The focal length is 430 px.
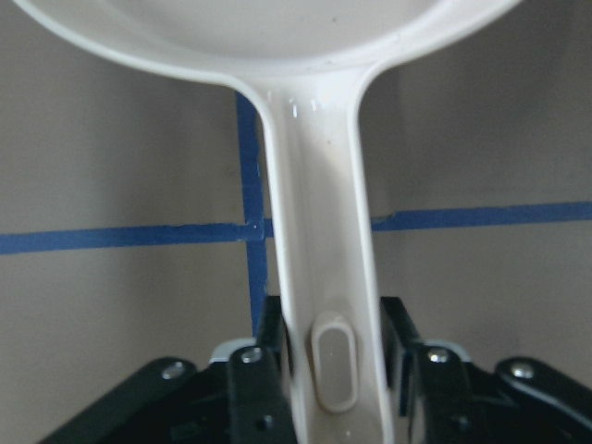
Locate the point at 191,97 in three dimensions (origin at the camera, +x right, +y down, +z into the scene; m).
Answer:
(-0.050, -0.057, 0.196)

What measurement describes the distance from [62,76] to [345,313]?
0.162m

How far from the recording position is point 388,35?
190 mm

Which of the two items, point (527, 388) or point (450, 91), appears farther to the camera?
point (450, 91)

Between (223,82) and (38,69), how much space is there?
0.288 ft

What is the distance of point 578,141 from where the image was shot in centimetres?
21.0

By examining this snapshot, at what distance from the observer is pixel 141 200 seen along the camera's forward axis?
0.204 meters

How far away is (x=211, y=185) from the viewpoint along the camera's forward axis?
0.670ft

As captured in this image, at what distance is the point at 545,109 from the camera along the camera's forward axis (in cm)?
20.7

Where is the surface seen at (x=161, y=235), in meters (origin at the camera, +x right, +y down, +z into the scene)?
(-0.067, 0.007, 0.207)

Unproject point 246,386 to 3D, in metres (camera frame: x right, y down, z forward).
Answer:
(-0.012, 0.036, 0.094)

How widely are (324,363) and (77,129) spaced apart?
0.152m

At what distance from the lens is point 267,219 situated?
0.208 meters

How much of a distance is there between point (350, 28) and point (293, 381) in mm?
147

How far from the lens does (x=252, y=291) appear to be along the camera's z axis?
0.702ft

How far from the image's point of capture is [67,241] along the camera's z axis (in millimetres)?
206

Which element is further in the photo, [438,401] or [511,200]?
[511,200]

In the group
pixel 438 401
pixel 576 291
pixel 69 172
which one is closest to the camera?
pixel 438 401

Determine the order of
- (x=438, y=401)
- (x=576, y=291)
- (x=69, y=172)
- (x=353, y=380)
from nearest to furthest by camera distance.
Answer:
(x=438, y=401) < (x=353, y=380) < (x=69, y=172) < (x=576, y=291)

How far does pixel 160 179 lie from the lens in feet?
0.665

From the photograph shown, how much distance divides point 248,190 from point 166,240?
0.153 ft

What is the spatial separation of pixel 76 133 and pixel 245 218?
8.7cm

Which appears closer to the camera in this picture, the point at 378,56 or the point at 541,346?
the point at 378,56
